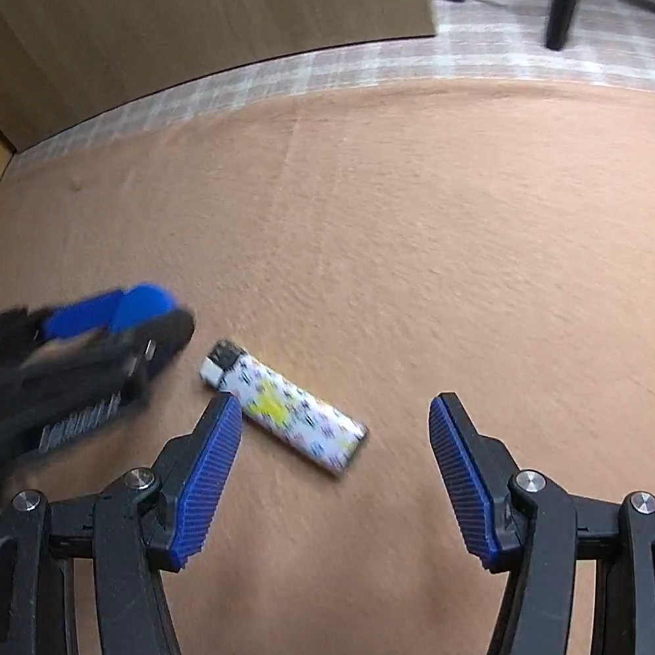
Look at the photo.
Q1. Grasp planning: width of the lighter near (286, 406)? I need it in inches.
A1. ~0.9 in

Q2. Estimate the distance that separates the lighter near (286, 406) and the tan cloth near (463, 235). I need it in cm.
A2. ~10.6 cm

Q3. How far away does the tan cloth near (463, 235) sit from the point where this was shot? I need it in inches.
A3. ~6.8 in

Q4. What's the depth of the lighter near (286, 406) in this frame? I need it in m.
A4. ~0.162 m

